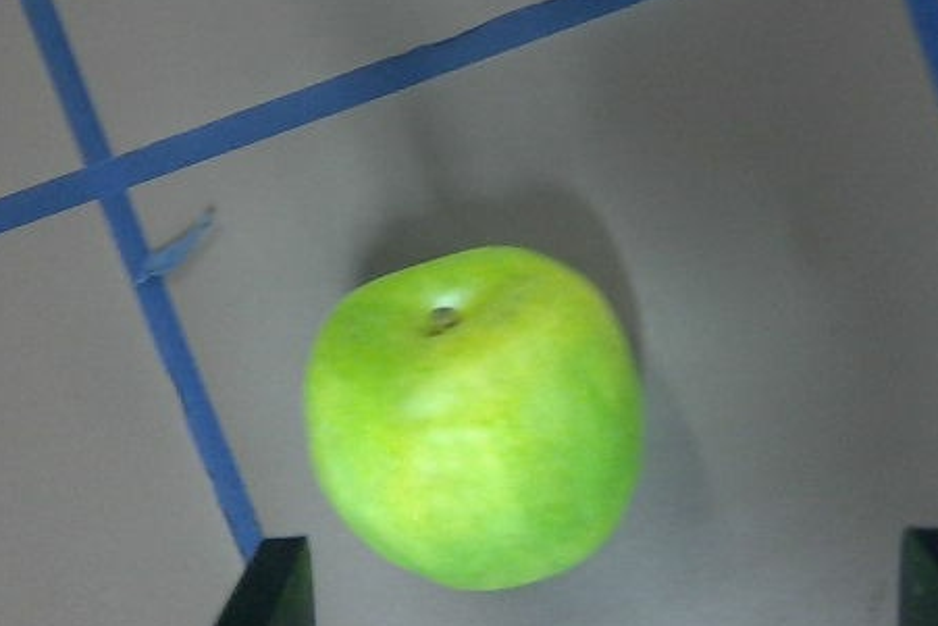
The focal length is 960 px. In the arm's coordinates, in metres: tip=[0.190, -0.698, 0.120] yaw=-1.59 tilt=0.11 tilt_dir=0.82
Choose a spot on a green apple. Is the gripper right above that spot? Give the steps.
Green apple: pixel (475, 385)
Spot straight below the gripper: (604, 448)
Gap right in the picture ≈ -0.028 m
Gap up in the picture ≈ 0.016 m
Picture right, in the arm's axes = (cos(yaw), sin(yaw)) = (cos(-1.59), sin(-1.59)) = (-0.019, -1.000)
Picture up, in the arm's axes = (-sin(yaw), cos(yaw)) = (1.000, -0.019)
Move = gap right × picture right + gap up × picture up = -0.028 × (-0.019, -1.000) + 0.016 × (1.000, -0.019) = (0.017, 0.028) m
Target = tip + move = (0.190, -0.698) + (0.017, 0.028) = (0.207, -0.670) m
Length of the move = √(0.017² + 0.028²) = 0.033 m
Lined up (within 0.02 m)? 0.033 ≥ 0.02, so no
